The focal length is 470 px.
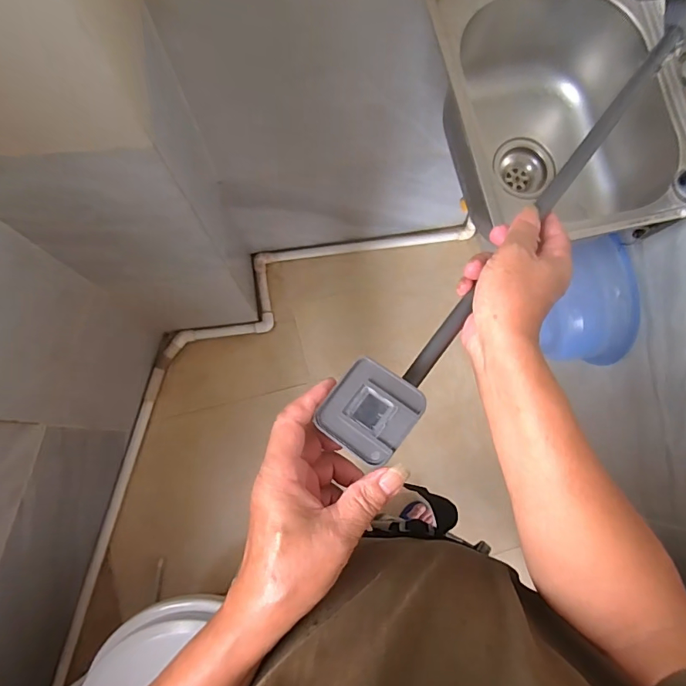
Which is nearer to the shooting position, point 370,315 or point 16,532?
point 16,532

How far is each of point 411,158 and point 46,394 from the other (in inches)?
35.32

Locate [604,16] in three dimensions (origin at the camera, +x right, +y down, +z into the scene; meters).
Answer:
(0.390, -0.478, 0.694)

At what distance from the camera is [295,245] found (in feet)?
4.420

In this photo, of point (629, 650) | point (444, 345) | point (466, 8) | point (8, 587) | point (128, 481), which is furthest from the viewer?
point (128, 481)

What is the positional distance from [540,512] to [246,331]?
1156mm

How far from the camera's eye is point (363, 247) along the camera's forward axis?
1.455 metres

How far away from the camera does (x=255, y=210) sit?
116.4 cm

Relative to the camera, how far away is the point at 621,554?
0.892 ft

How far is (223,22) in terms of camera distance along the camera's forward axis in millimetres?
720

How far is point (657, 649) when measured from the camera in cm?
24.6

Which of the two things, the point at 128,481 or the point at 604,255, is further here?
the point at 128,481

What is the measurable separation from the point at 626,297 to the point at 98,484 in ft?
4.145

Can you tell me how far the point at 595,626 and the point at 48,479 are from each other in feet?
3.397

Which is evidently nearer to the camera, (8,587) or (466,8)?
(466,8)

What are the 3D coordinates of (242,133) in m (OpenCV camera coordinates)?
(-0.175, -0.377, 0.916)

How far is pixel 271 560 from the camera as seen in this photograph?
10.45 inches

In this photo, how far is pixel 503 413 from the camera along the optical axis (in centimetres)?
32.6

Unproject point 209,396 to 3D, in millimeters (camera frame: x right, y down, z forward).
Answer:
(-371, 160, 1372)

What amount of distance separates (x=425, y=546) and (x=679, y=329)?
0.644m

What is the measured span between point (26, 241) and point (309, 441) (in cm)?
68.1

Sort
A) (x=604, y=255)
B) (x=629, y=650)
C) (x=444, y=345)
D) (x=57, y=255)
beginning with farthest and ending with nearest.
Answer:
(x=57, y=255) → (x=604, y=255) → (x=444, y=345) → (x=629, y=650)

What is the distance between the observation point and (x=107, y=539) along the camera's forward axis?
127.0 centimetres
